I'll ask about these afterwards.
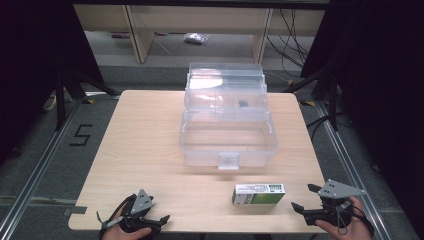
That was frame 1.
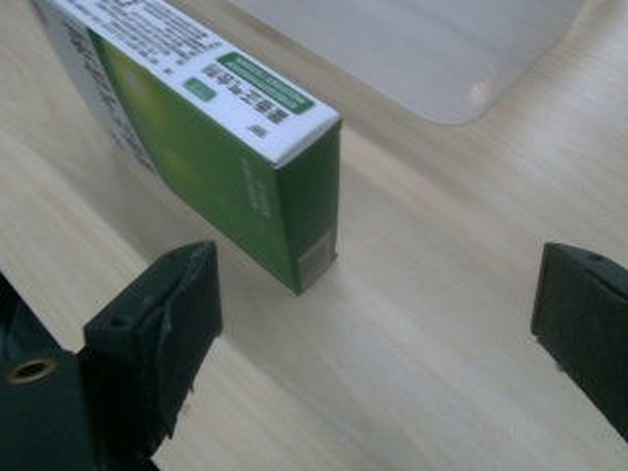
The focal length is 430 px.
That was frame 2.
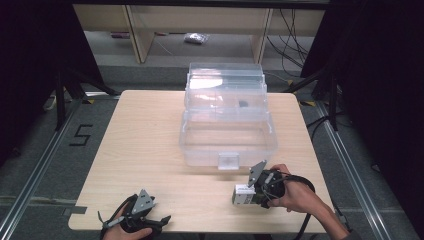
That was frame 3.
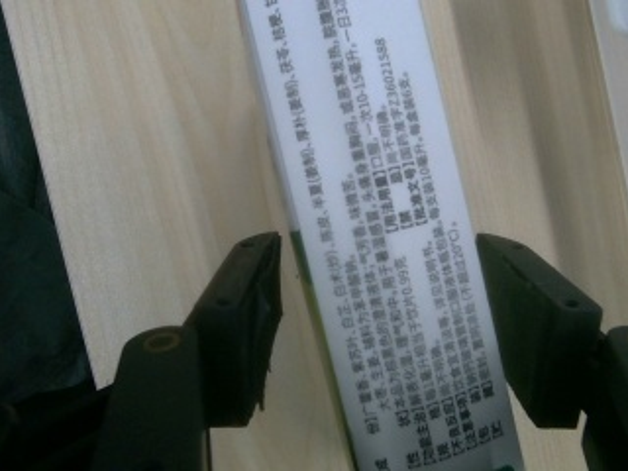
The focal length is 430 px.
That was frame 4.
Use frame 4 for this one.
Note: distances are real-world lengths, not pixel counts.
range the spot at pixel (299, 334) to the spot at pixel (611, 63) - 16.2 centimetres
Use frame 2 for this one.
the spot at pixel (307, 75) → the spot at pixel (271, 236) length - 15.3 centimetres
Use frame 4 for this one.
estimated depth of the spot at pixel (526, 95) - 16.2 centimetres
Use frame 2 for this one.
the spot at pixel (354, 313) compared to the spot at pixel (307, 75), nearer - The spot at pixel (354, 313)
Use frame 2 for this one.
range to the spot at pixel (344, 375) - 17.8 centimetres
